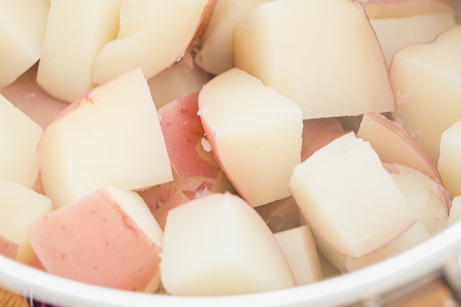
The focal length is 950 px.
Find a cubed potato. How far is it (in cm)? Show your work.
Pixel: (316, 55)
Edge pixels: (245, 19), (393, 97)
Apparent size = sqrt((393 - 245)**2 + (97 - 19)**2) = 167 px
True size ~ 4.6 cm
Distance = focal length * true size / apparent size = 950 * 4.6 / 167 = 26.2 cm
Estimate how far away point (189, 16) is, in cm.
26.1
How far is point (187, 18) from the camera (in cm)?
26.1
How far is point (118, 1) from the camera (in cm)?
26.5
